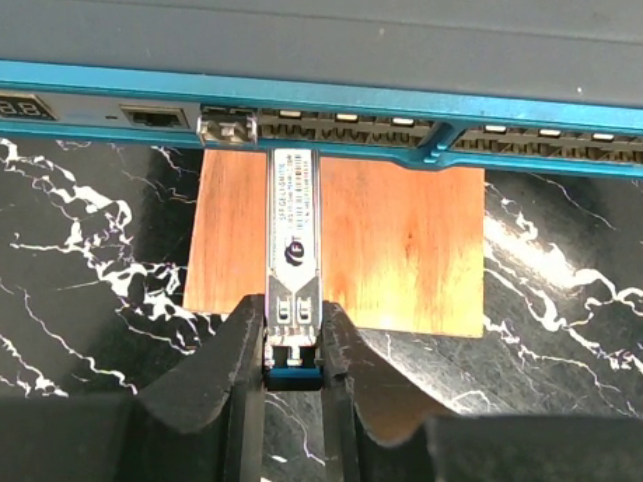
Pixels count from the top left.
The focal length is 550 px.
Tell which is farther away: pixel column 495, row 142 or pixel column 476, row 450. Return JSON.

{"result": "pixel column 495, row 142"}

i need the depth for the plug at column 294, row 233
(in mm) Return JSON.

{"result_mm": 132}

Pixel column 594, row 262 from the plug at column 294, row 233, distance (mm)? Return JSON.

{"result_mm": 387}

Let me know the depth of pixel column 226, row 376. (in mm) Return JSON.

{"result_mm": 89}

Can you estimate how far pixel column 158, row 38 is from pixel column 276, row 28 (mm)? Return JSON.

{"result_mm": 26}

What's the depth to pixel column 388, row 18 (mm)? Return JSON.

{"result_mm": 124}

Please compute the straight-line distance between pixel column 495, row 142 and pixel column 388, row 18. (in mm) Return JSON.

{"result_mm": 46}

